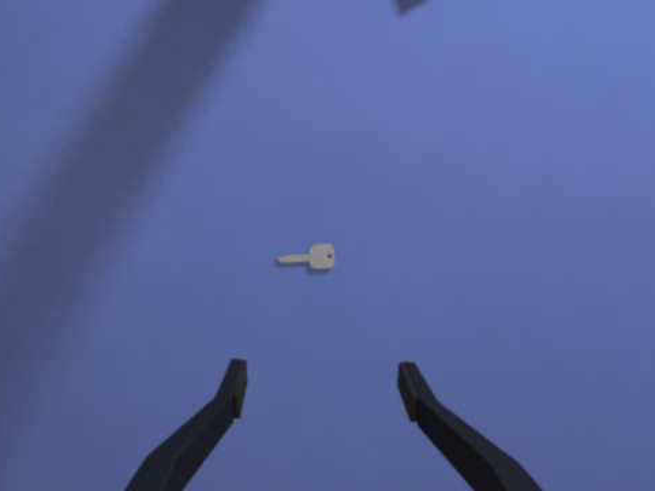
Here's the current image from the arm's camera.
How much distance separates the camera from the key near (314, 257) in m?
Maybe 0.361 metres.

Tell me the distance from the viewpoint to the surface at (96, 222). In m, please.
It's 0.344 metres away.

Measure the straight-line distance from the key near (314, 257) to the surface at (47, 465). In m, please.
Just about 0.363 metres.

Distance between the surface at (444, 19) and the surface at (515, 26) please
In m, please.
They're about 0.054 metres apart.

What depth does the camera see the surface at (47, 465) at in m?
Looks like 0.408 metres.

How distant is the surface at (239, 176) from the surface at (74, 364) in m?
That's roughly 0.247 metres.

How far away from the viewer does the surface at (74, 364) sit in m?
0.379 metres from the camera.

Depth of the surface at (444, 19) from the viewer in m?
I'd estimate 0.321 metres.

